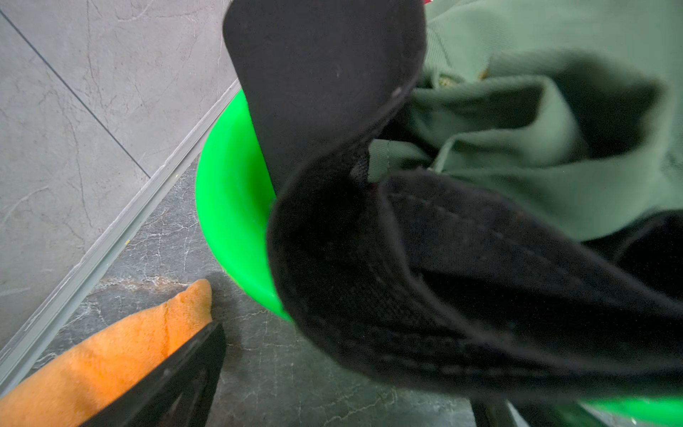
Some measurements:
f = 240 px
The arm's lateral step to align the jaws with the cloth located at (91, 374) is 106 millimeters left.
